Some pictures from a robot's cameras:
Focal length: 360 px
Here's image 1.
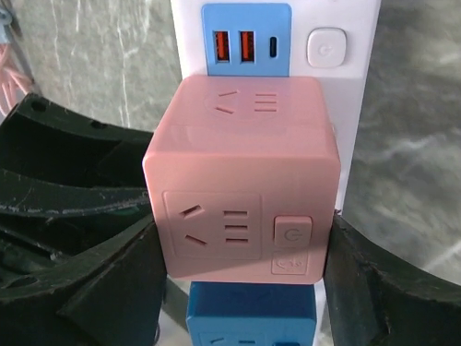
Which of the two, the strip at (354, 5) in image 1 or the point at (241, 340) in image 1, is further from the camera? the point at (241, 340) in image 1
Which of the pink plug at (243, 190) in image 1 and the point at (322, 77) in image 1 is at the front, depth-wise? the pink plug at (243, 190) in image 1
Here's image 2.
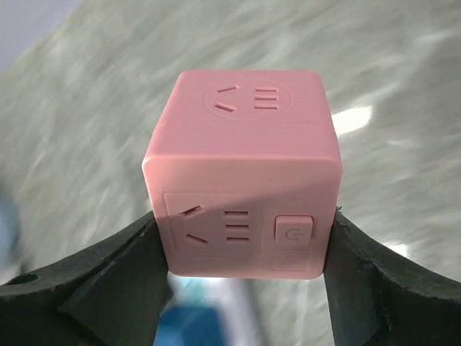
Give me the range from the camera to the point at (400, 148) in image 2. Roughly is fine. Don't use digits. twenty-eight centimetres
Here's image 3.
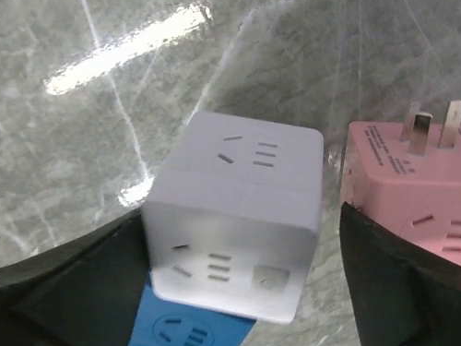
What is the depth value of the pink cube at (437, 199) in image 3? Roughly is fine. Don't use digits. thirteen centimetres
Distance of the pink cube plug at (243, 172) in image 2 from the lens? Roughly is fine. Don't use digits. eleven centimetres
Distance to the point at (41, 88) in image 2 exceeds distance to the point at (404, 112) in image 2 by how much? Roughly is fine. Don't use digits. twenty-eight centimetres
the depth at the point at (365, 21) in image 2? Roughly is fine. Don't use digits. twenty-seven centimetres
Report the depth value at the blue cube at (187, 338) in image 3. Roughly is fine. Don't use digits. eighteen centimetres
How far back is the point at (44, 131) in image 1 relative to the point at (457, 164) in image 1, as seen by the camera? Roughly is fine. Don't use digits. five centimetres
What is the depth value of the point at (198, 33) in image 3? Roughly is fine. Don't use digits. seventeen centimetres
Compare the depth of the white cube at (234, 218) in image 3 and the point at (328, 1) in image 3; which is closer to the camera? the white cube at (234, 218) in image 3
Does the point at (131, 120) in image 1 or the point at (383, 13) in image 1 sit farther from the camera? the point at (131, 120) in image 1
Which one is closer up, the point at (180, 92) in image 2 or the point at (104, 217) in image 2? the point at (180, 92) in image 2
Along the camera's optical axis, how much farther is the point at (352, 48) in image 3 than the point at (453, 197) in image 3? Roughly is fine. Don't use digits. four centimetres
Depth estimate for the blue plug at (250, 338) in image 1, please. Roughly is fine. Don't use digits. sixteen centimetres
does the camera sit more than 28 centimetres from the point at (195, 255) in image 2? nope
